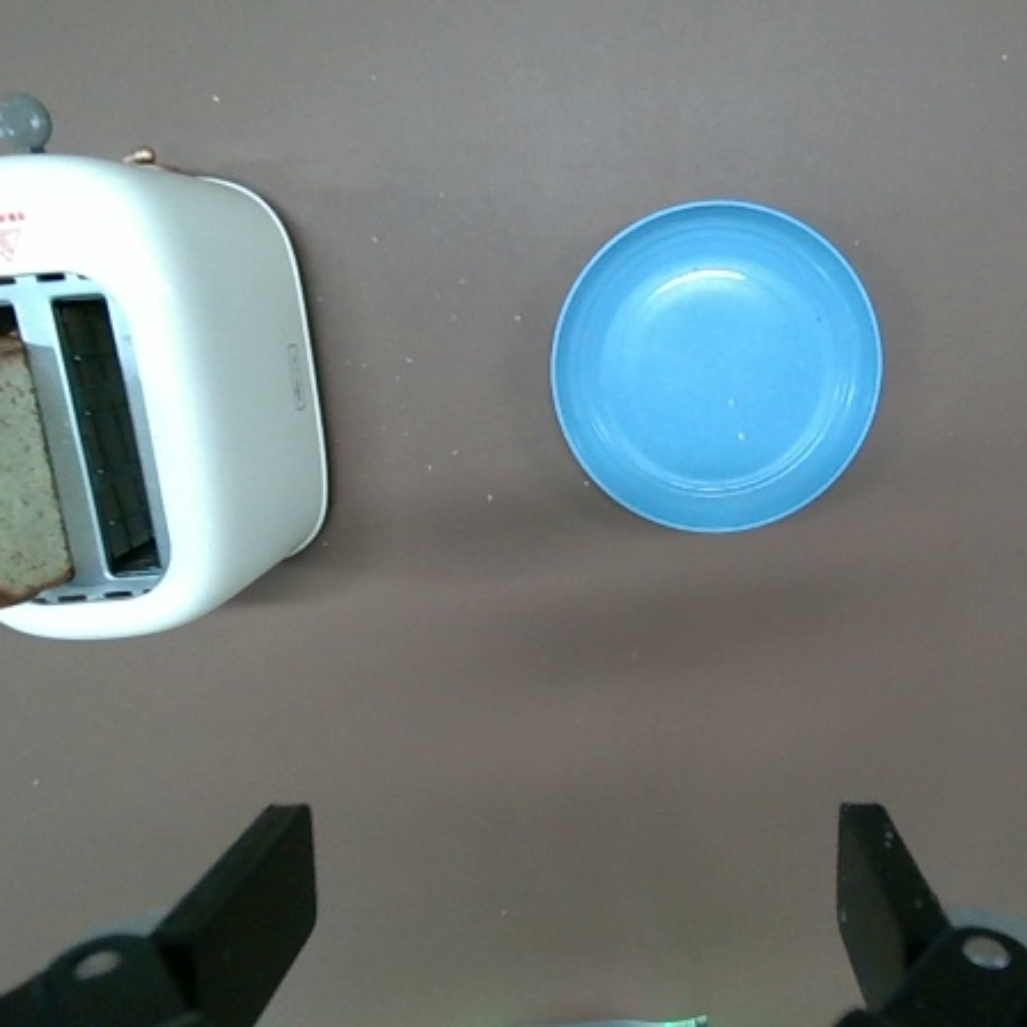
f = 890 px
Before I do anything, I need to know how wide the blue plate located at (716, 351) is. 197 mm
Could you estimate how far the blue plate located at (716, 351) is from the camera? 545 mm
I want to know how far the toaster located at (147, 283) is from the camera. 385 mm
